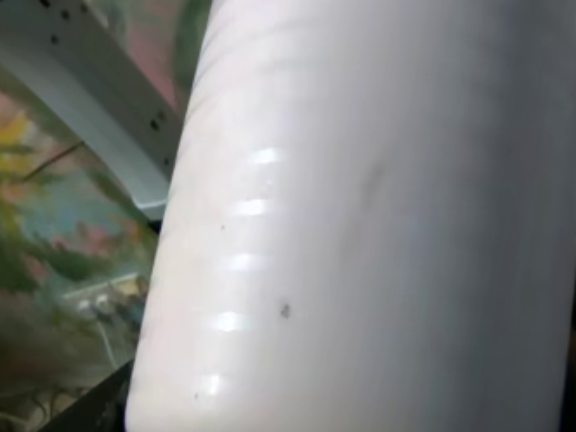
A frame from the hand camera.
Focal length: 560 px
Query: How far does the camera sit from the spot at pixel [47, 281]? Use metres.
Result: 1.523 metres
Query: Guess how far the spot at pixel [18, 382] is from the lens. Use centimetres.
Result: 182.2 centimetres
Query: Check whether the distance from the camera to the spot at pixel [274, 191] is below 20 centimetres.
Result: yes
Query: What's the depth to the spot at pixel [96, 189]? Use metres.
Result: 1.301 metres
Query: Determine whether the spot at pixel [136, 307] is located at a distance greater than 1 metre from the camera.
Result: yes
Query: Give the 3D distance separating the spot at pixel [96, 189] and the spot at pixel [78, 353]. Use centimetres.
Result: 66.2 centimetres
